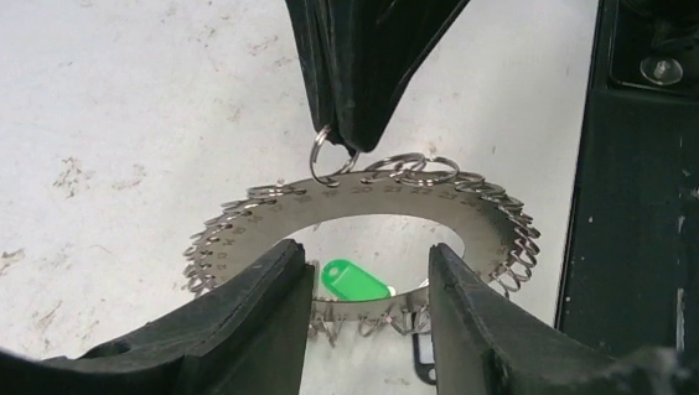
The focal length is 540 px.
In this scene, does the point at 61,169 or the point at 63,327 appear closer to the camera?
the point at 63,327

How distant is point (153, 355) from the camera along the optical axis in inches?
2.81

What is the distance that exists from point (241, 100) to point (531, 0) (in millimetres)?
260

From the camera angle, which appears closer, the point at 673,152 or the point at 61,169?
the point at 673,152

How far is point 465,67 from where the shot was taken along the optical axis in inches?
16.43

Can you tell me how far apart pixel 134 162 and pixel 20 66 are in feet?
0.568

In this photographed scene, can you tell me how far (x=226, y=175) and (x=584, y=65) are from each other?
0.932 ft

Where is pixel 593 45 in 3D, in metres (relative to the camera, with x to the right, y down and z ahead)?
(0.197, -0.123, 0.418)

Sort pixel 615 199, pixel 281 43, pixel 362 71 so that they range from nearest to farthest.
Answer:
pixel 362 71
pixel 615 199
pixel 281 43

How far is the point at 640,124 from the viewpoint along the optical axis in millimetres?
367

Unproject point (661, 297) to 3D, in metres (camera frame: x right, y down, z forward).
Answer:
(0.182, 0.058, 0.300)

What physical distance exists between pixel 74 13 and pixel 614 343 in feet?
1.732

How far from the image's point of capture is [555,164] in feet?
1.176

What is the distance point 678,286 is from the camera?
0.990 feet

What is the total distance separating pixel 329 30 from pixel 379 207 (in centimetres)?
6.4

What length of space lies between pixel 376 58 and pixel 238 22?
362mm

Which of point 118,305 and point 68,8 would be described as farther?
point 68,8

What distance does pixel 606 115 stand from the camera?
0.374 m

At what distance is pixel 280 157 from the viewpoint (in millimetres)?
390

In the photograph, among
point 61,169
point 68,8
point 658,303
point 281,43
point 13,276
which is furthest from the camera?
point 68,8

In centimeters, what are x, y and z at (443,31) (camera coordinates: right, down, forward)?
(3.0, -5.2, 16.6)

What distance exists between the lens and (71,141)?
16.71 inches

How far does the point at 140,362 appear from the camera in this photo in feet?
0.220
